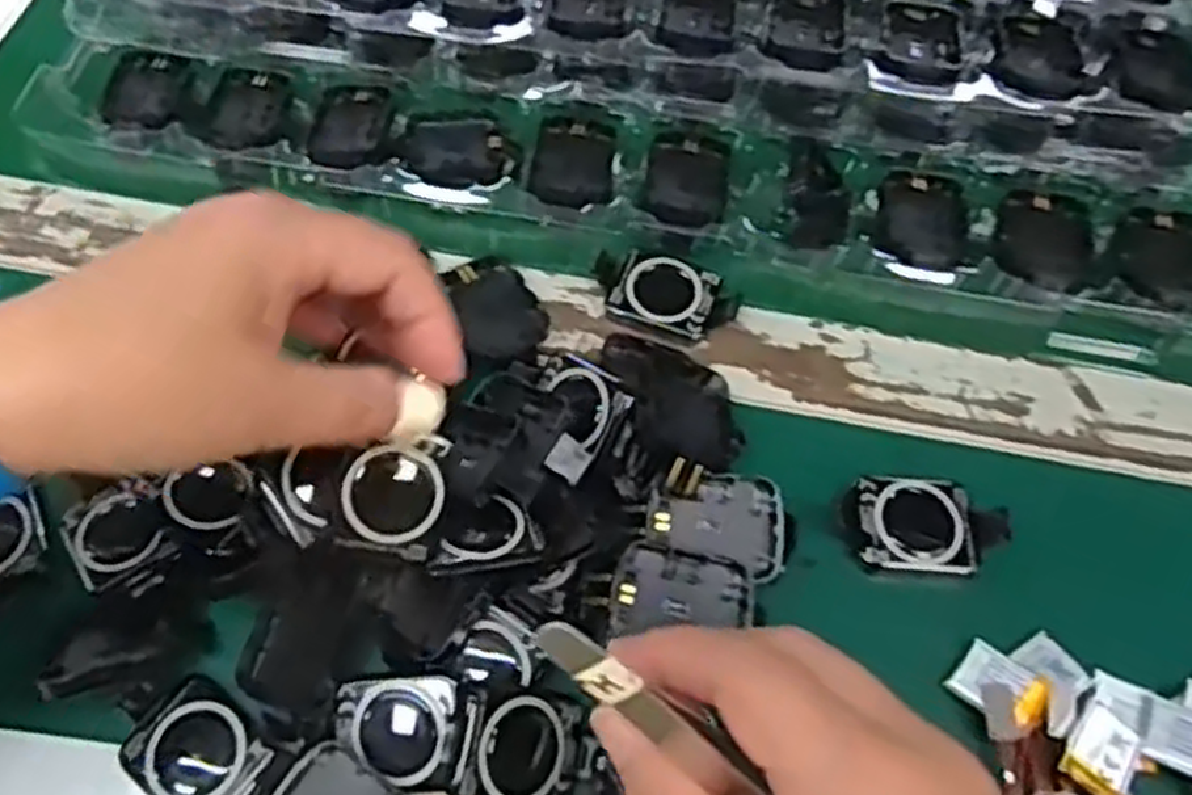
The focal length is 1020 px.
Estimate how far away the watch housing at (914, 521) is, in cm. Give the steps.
Opposite edges: (838, 519), (1011, 533)
Real size: about 5.7 cm
Size in pixels = sqrt((1011 - 838)^2 + (533 - 519)^2) = 174 px
Distance from the camera = focal length * real size / size in pixels = 1020 * 5.7 / 174 = 33.4 cm
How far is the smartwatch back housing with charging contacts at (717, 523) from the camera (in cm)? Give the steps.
Opposite edges: (642, 530), (790, 530)
Real size: about 4.7 cm
Size in pixels = 790 - 642 = 148 px
Distance from the camera = focal length * real size / size in pixels = 1020 * 4.7 / 148 = 32.4 cm
